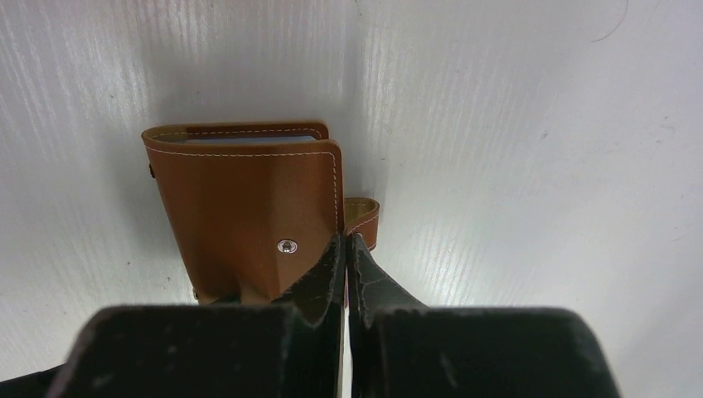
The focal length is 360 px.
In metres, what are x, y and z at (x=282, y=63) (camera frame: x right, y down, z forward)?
(-0.026, -0.052, 0.137)

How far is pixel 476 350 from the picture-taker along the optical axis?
3.2 centimetres

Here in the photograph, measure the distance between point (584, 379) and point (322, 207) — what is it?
12.3 cm

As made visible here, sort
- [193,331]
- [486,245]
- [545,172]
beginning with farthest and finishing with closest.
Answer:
[486,245], [545,172], [193,331]

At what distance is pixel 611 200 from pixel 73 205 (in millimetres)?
267

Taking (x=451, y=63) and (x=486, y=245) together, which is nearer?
(x=451, y=63)

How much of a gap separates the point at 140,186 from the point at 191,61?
6.2 cm

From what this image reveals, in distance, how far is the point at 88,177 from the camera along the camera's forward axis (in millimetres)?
152

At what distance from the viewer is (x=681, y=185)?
193 mm

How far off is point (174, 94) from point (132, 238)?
77mm

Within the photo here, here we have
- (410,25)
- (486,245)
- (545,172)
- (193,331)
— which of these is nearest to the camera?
(193,331)

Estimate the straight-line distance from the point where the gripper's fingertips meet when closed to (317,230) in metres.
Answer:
0.01

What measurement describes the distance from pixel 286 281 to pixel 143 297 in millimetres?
84

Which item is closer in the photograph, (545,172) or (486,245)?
(545,172)

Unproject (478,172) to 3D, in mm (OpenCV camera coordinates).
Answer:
(63, -13, 174)

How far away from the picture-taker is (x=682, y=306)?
0.834 feet

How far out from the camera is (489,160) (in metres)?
0.17

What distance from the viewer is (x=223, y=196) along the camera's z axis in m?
0.14

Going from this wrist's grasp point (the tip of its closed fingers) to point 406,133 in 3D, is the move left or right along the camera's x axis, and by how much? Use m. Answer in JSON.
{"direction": "right", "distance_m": 0.027}

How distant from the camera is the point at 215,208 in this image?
0.15 m

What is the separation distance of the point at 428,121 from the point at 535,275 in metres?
0.13

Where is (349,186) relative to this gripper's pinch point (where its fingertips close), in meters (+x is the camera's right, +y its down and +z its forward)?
(0.001, -0.023, 0.021)

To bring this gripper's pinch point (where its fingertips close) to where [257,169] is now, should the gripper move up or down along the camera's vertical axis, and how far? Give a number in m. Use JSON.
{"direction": "up", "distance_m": 0.028}

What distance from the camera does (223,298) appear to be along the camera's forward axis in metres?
0.18

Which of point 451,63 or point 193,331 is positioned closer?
point 193,331

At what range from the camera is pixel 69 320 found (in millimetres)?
195

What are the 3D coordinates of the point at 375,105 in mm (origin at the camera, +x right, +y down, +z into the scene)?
(11, -40, 150)
